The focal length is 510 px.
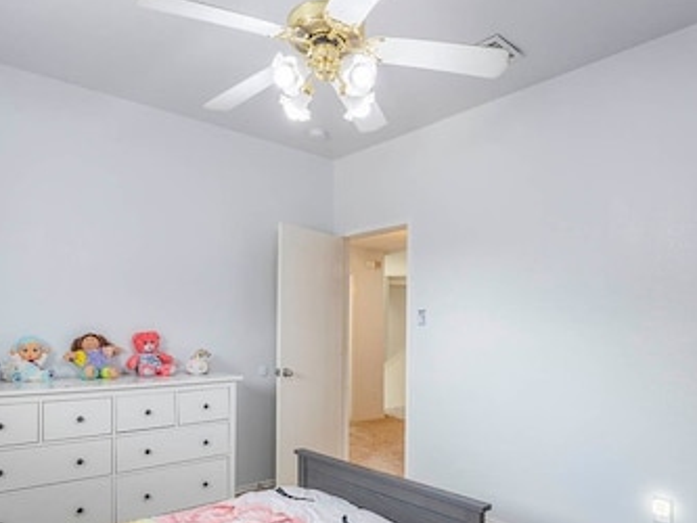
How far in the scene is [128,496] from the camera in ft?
8.11

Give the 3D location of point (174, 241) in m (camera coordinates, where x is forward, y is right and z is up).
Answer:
(3.40, -1.15, 0.11)

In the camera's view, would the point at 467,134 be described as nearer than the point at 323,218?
Yes

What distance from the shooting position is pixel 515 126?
3.18 metres

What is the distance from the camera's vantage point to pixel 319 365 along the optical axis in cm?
382

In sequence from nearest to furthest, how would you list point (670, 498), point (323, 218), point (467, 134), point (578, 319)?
point (670, 498) → point (578, 319) → point (467, 134) → point (323, 218)

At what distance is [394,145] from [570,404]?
2.17 m

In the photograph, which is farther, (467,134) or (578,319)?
(467,134)

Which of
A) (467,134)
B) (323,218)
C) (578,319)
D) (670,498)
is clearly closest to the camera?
(670,498)

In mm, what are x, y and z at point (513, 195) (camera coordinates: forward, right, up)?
(3141, 965, 359)

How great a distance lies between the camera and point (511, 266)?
3.10 meters

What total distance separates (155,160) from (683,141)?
9.53 feet

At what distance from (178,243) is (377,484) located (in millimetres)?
2198

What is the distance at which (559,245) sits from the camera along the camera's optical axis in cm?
290

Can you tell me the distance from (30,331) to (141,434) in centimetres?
87

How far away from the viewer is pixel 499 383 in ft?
9.99

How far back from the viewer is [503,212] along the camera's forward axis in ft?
10.4

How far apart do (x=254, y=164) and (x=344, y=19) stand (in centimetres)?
240

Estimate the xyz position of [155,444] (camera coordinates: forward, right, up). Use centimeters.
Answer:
(261, -104, -99)

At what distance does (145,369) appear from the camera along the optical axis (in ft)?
9.64

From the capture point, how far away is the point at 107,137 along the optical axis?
3182mm

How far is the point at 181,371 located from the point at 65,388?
0.92m
